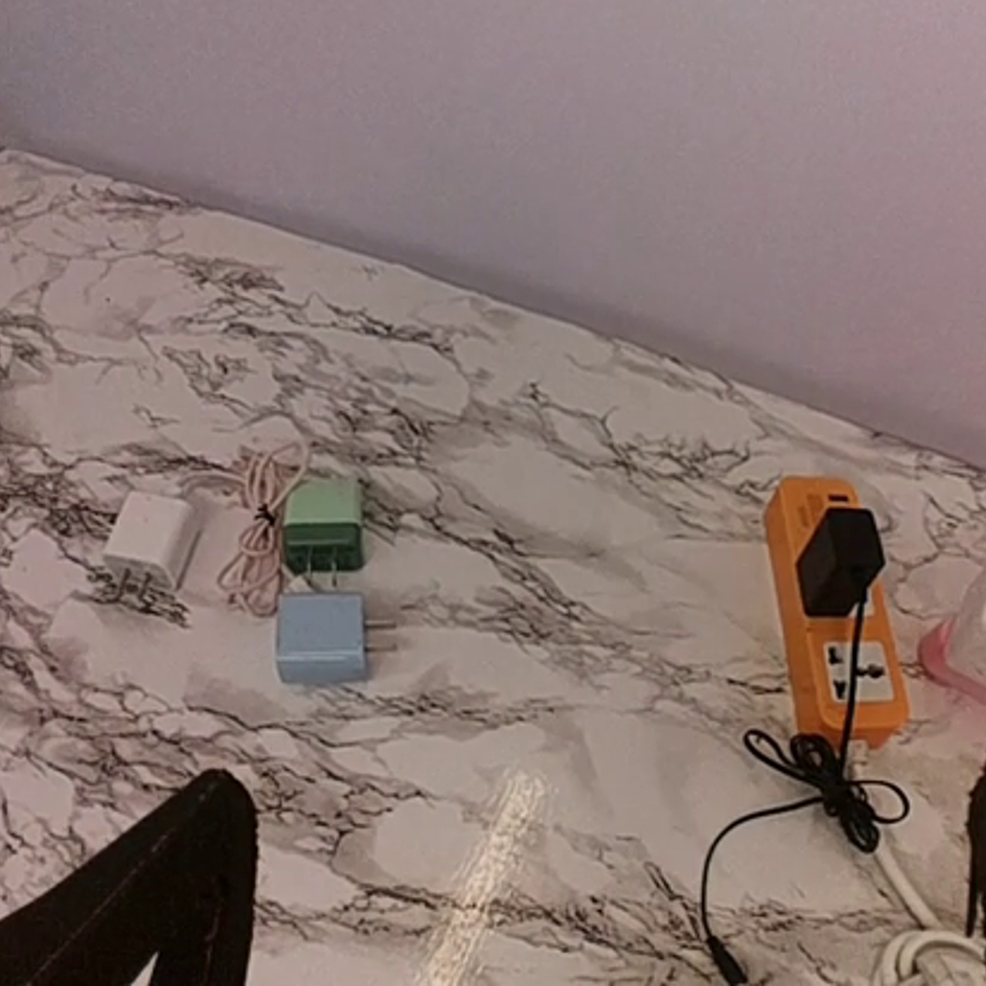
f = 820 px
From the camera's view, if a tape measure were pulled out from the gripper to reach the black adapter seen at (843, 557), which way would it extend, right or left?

right

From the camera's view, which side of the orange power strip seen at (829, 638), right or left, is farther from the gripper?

right

